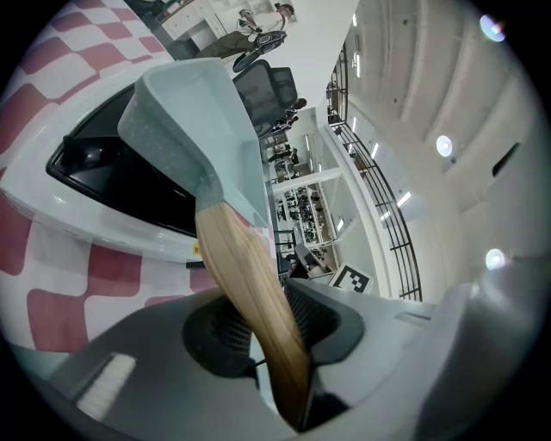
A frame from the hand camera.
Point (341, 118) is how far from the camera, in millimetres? 4474 millimetres
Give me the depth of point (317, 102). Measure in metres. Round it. 2.59 metres
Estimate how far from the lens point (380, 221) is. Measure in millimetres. 2874 millimetres
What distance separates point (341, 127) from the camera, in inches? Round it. 192 inches
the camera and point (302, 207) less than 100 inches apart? No
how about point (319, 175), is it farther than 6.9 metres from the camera No
